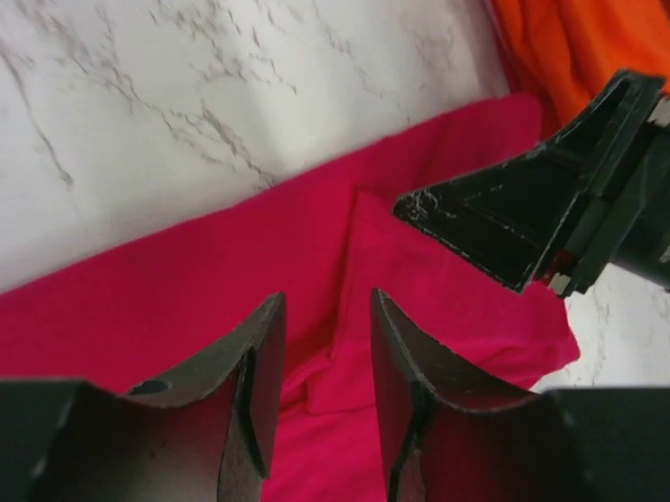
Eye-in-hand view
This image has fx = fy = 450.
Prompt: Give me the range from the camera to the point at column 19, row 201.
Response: 18.5cm.

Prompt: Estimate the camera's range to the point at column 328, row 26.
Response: 26.4cm.

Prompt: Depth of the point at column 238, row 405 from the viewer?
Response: 7.1cm.

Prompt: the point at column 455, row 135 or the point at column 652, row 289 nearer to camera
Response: The point at column 455, row 135.

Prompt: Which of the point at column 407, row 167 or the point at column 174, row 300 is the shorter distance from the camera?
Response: The point at column 174, row 300.

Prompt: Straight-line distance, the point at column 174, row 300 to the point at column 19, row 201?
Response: 7.7cm.

